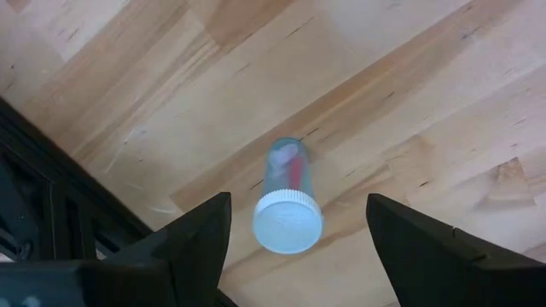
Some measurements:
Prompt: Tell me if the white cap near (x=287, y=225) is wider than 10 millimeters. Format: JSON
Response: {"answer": true}

